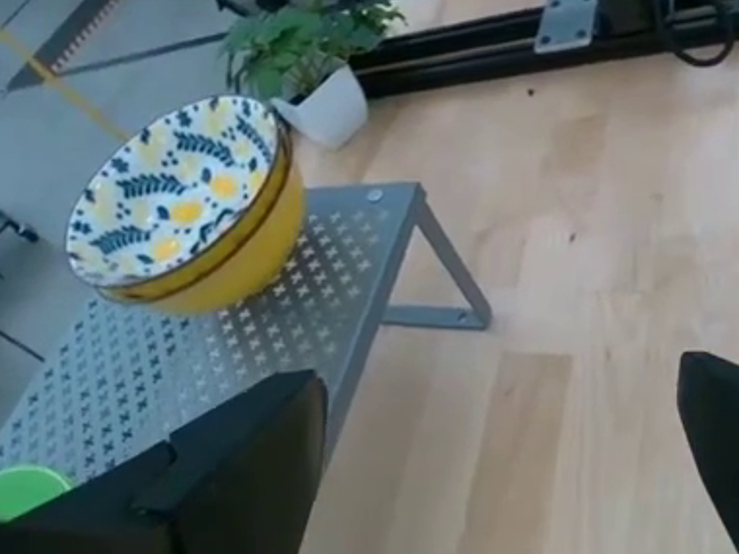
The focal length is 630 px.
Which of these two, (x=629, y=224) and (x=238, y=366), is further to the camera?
(x=629, y=224)

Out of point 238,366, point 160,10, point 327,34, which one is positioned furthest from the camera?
point 160,10

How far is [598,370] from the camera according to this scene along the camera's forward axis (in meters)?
0.376

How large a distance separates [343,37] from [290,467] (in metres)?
0.528

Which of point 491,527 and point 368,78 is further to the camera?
point 368,78

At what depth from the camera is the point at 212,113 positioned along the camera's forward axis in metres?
0.320

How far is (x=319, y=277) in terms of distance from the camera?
33.3cm

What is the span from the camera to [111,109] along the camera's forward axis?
10.655 feet

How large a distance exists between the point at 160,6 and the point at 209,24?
684mm

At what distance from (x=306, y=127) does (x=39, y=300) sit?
2.354m

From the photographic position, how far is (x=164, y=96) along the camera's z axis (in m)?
3.063

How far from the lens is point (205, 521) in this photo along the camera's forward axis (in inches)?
2.64

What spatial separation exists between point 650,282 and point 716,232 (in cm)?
5.5

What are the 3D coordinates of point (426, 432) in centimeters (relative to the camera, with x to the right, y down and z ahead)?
(3.8, 10.1, 41.0)

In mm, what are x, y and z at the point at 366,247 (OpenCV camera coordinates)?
(-1, -15, 330)

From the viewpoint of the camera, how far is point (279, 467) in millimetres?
86

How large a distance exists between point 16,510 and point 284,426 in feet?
0.780

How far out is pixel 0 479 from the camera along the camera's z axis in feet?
0.902

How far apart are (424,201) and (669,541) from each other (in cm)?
21.8

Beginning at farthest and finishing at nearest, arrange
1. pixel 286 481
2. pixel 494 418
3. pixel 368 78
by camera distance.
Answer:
pixel 368 78, pixel 494 418, pixel 286 481

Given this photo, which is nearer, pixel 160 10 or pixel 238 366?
pixel 238 366

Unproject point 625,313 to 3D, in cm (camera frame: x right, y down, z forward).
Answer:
(16.4, 2.4, 38.8)

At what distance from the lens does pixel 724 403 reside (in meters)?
0.086
